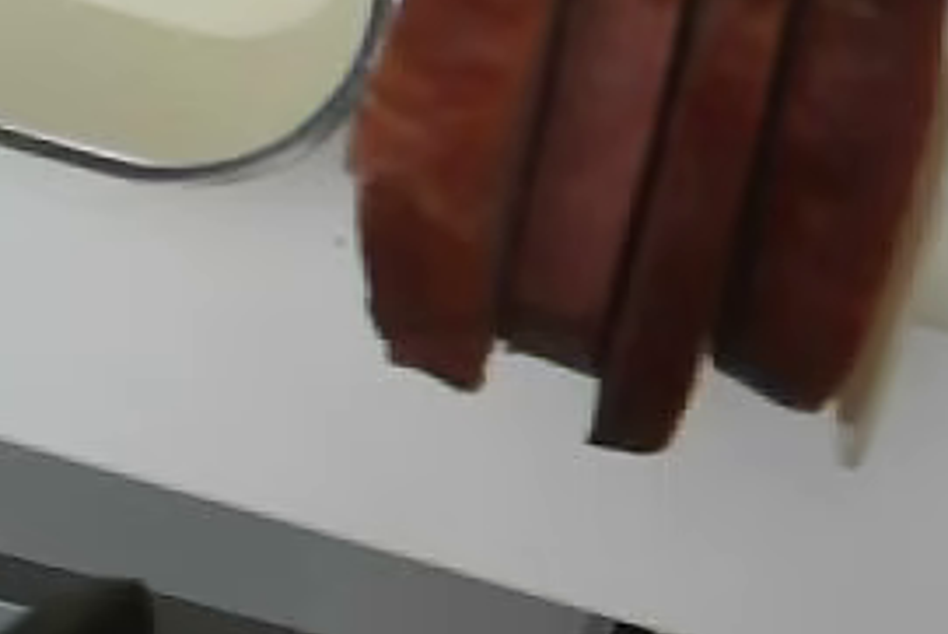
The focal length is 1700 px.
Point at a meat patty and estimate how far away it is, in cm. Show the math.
Position in the image: (439, 148)
Edges: (396, 17), (548, 56)
Span in the image = sqrt((548 - 396)**2 + (56 - 17)**2) = 157 px
Real span ~ 1.3 cm
Depth = focal length * real span / span in the image = 1700 * 1.3 / 157 = 14.1 cm
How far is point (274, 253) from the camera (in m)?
0.233
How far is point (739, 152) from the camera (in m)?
0.155
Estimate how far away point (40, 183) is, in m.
0.234
